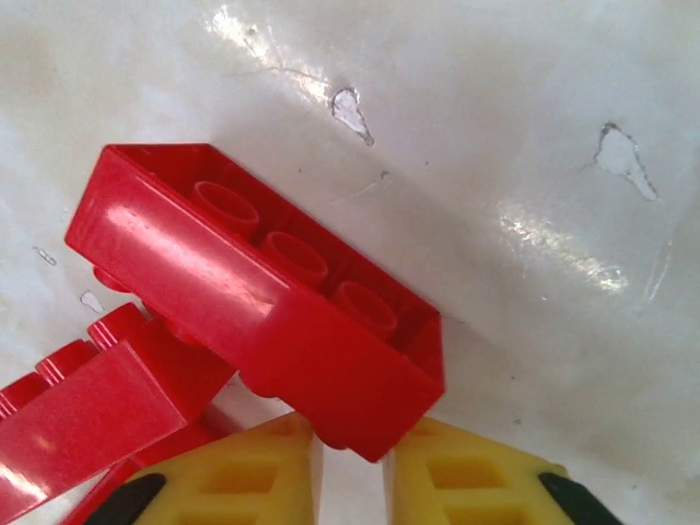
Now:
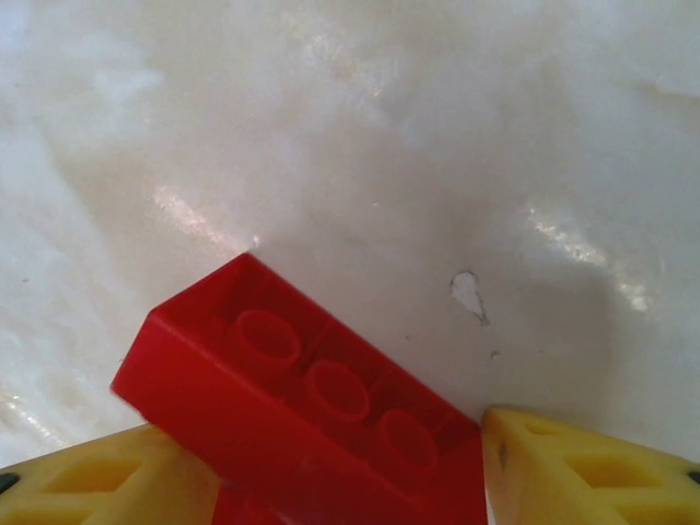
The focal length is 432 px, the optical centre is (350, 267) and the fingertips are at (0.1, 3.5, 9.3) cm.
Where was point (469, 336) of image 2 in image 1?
[356, 158]
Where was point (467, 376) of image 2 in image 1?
[361, 203]
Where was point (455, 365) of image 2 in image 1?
[348, 193]
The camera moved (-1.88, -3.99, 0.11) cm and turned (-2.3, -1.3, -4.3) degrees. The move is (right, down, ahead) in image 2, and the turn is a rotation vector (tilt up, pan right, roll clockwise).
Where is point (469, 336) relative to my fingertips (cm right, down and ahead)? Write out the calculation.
Match in image 1: (356, 158)
Lens distortion: small
Corrected for the turn = (356, 158) rotated by (2.3, 1.3, 4.3) degrees = (375, 140)
Parallax in y = 140 - 336 = -196 px
Pixels from centre = 140 - 267 = -127 px
Depth = (focal length × move down - pixels from centre × move ahead) / parallax = (432 × (-3.99) - (-127) × 0.11) / (-196) = (-1723.68 - (-13.97)) / (-196) = -1709.71 / (-196) = 8.7 cm
Right of the camera = (x - centre x) × depth / focal length = (469 - 350) × 8.7 / 432 = 2.4 cm
Down from the camera = (y - centre y) × depth / focal length = (336 - 267) × 8.7 / 432 = 1.4 cm
From the fingertips = (right, down, depth) - fingertips = (2.4, 1.4, 8.7) - (0.1, 3.5, 9.3) = (2.3, -2.1, -0.6) cm
Between the fingers? no
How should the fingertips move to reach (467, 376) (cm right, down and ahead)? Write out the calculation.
Match in image 1: (361, 203)
Lens distortion: small
Corrected for the turn = (361, 203) rotated by (2.3, 1.3, 4.3) degrees = (376, 186)
Parallax in y = 186 - 376 = -190 px
Pixels from centre = 186 - 267 = -81 px
Depth = (focal length × move down - pixels from centre × move ahead) / parallax = (432 × (-3.99) - (-81) × 0.11) / (-190) = (-1723.68 - (-8.91)) / (-190) = -1714.77 / (-190) = 9.0 cm
Right of the camera = (x - centre x) × depth / focal length = (467 - 350) × 9.0 / 432 = 2.4 cm
Down from the camera = (y - centre y) × depth / focal length = (376 - 267) × 9.0 / 432 = 2.3 cm
From the fingertips = (right, down, depth) - fingertips = (2.4, 2.3, 9.0) - (0.1, 3.5, 9.3) = (2.3, -1.2, -0.3) cm
Between the fingers? maybe
